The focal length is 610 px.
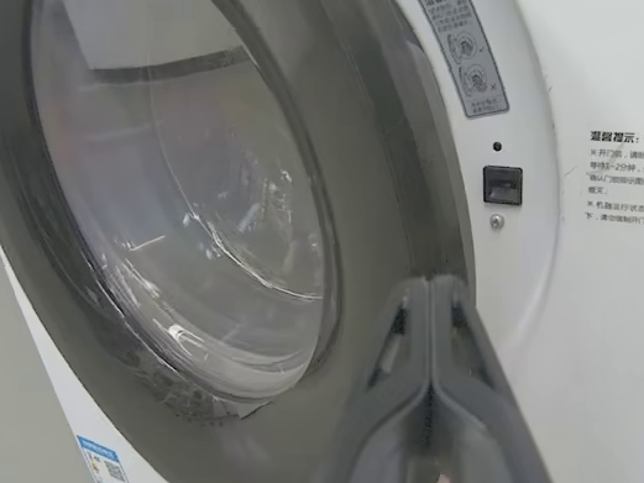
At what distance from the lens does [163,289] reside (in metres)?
0.531

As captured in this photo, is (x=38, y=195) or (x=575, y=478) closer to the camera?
(x=575, y=478)

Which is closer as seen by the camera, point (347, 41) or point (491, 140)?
point (347, 41)

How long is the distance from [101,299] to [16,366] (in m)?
0.789

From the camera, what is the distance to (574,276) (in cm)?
31.8

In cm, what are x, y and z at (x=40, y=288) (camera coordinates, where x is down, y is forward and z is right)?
(4.0, 55.3, -23.9)

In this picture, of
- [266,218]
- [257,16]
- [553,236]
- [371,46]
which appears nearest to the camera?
[371,46]

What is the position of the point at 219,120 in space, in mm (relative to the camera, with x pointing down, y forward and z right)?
(-87, 449, -73)

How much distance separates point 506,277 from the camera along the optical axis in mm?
362

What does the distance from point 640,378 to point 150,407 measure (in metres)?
0.385

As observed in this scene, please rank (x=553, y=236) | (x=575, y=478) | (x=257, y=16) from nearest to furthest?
(x=257, y=16)
(x=553, y=236)
(x=575, y=478)

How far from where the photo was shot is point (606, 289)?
12.22 inches

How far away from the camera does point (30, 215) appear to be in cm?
53.4

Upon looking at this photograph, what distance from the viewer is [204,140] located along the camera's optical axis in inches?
18.54

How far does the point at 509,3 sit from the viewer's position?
0.950 feet

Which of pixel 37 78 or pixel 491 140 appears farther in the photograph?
pixel 37 78

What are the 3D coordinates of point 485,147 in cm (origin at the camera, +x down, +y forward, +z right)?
(-5.4, 33.9, 9.3)

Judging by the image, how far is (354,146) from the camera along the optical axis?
0.228 metres

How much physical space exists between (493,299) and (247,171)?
20.3 centimetres

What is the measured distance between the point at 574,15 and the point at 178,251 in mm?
365

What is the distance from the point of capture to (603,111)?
0.276 metres

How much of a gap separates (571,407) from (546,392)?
17 millimetres

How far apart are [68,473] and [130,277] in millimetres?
511
